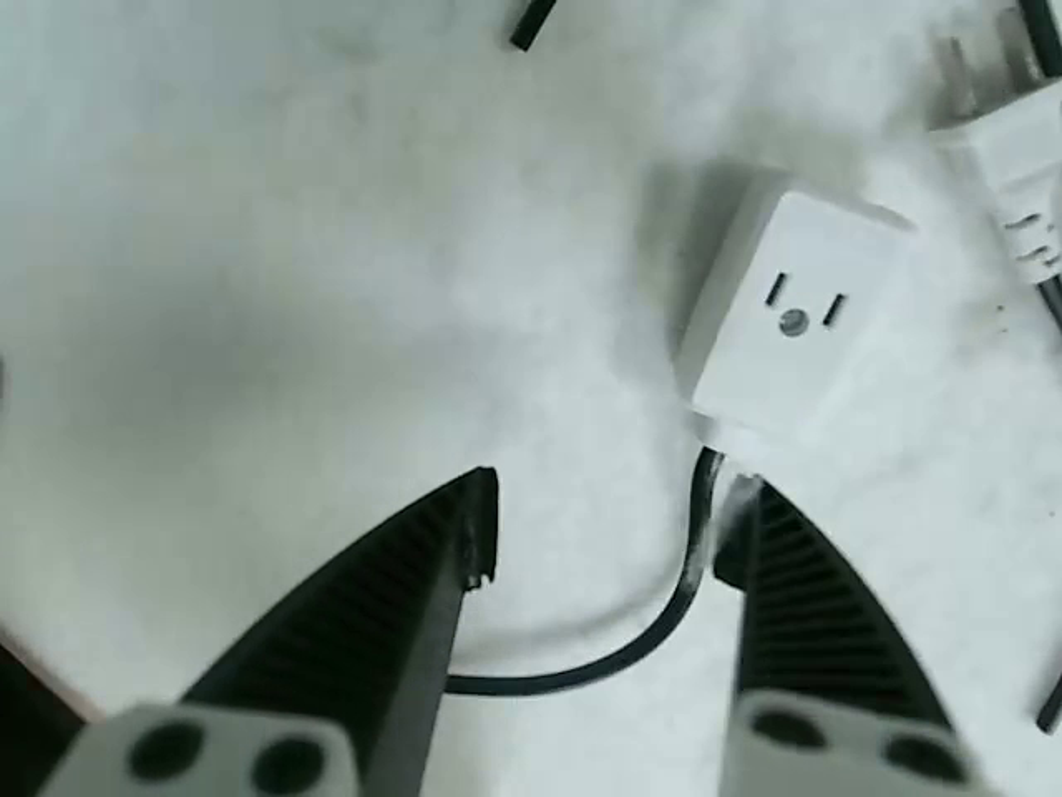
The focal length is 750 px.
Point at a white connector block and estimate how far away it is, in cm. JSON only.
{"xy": [805, 266], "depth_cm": 14.6}
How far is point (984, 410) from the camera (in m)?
0.174
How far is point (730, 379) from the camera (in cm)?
15.5
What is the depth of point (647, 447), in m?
0.175
